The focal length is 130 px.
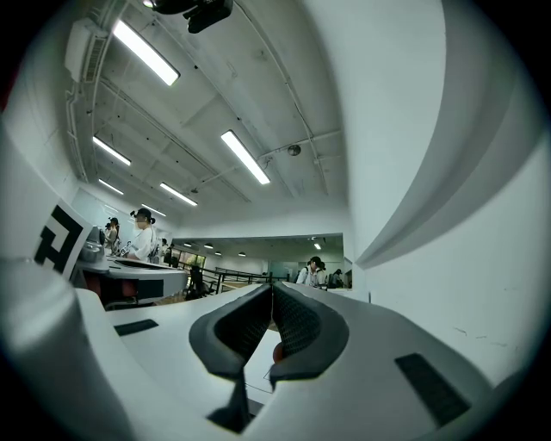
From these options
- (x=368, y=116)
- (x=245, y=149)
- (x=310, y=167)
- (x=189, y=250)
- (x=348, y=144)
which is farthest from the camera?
(x=189, y=250)

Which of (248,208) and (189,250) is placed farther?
(189,250)

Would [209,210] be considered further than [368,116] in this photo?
Yes

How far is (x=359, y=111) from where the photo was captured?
0.588 metres

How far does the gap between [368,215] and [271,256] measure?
425.3 cm

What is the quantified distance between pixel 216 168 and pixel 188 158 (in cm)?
82.2

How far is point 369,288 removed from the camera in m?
1.456

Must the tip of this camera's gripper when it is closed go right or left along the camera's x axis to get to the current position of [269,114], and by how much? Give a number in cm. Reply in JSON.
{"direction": "left", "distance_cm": 7.4}

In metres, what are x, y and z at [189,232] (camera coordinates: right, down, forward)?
(-3.693, 0.697, 5.010)

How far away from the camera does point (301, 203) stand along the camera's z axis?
3215mm

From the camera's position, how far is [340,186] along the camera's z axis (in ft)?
8.549

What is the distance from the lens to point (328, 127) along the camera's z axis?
153.4 centimetres

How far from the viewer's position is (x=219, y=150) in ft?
8.132

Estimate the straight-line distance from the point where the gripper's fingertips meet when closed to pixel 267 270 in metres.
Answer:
4.897

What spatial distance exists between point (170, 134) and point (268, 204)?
2.933 metres

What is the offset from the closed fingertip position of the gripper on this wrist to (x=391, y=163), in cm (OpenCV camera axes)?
(49.1, -27.7, 30.6)

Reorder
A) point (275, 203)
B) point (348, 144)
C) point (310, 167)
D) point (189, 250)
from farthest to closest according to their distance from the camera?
point (189, 250)
point (275, 203)
point (310, 167)
point (348, 144)

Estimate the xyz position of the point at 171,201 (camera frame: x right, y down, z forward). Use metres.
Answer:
(-4.655, -0.671, 4.925)

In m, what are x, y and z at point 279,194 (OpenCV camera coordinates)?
(0.113, -0.629, 3.555)

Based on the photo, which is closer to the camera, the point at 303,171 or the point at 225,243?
the point at 303,171

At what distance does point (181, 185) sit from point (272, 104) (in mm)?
4042

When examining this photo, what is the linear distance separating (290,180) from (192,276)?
3365 millimetres

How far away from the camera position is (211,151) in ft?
8.181

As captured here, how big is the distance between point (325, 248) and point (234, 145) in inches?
185.05

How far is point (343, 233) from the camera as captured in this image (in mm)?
2457

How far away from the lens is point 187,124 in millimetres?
1850

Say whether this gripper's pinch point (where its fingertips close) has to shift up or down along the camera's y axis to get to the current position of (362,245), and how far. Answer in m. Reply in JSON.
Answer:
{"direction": "down", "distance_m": 0.268}
